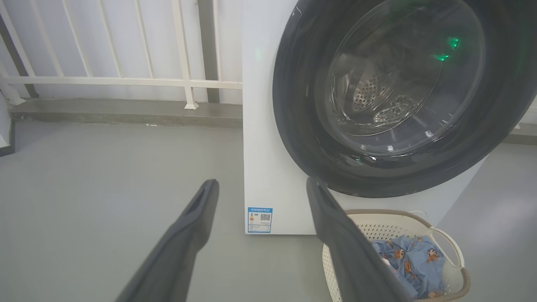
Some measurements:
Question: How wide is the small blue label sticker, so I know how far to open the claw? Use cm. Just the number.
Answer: 6.6

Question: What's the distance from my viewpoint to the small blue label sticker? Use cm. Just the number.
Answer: 56.1

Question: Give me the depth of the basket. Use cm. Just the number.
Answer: 58.3

